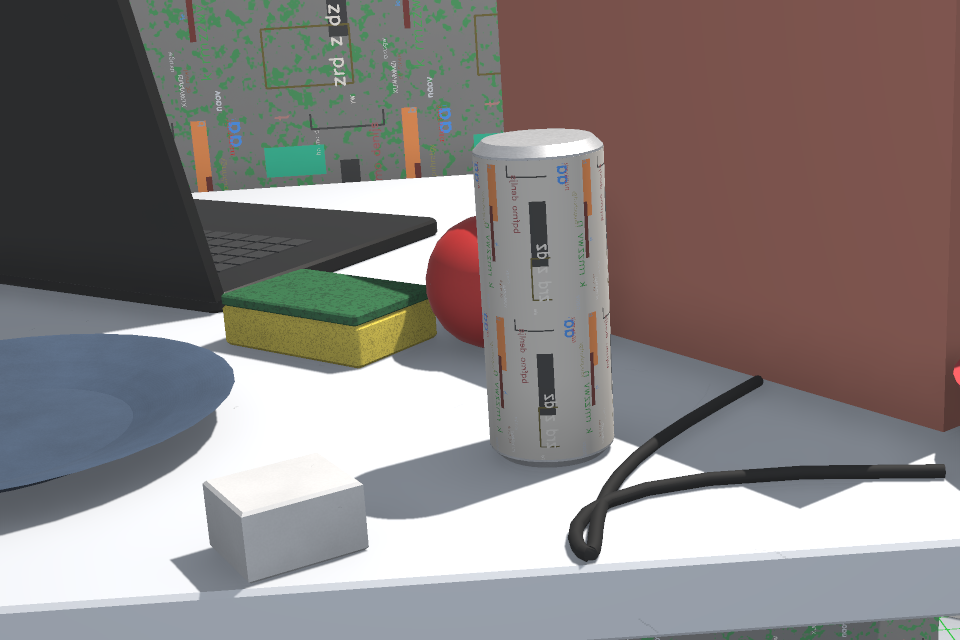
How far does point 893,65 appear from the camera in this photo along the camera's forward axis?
0.577m

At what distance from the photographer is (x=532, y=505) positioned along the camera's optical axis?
54.8cm

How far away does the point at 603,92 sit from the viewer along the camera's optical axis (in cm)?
72.7

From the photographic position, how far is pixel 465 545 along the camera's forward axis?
51.6cm

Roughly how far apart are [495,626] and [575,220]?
0.161 m

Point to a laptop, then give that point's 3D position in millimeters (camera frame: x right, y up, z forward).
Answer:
[128, 180], at (-208, 83, 835)

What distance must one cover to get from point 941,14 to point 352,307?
329 mm

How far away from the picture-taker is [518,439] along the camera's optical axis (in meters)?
0.581

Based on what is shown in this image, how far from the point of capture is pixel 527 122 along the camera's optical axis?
2.574 feet

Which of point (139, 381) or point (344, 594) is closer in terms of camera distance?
point (344, 594)

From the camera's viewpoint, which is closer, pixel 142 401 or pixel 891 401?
pixel 891 401

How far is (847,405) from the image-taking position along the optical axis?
63.4 cm

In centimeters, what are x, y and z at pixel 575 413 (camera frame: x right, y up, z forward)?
(3.9, -3.8, 57.5)

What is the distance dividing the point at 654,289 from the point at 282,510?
11.52 inches

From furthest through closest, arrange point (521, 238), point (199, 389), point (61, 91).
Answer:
1. point (61, 91)
2. point (199, 389)
3. point (521, 238)

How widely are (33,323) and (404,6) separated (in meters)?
0.506

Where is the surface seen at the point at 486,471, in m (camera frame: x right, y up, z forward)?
(0.003, -0.063, 0.584)

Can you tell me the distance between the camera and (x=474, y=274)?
0.713 m
